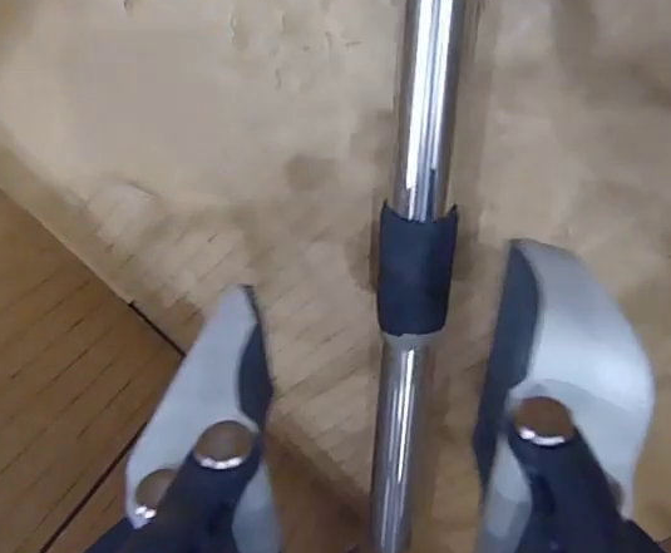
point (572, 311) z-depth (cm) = 10
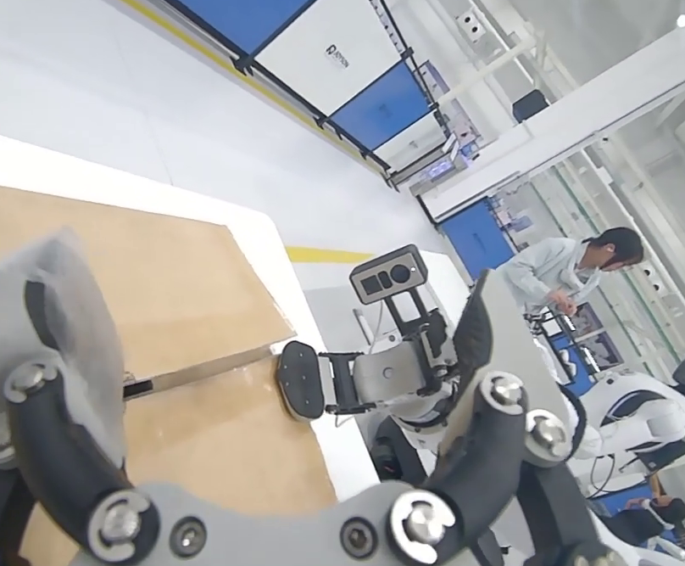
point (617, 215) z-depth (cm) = 615
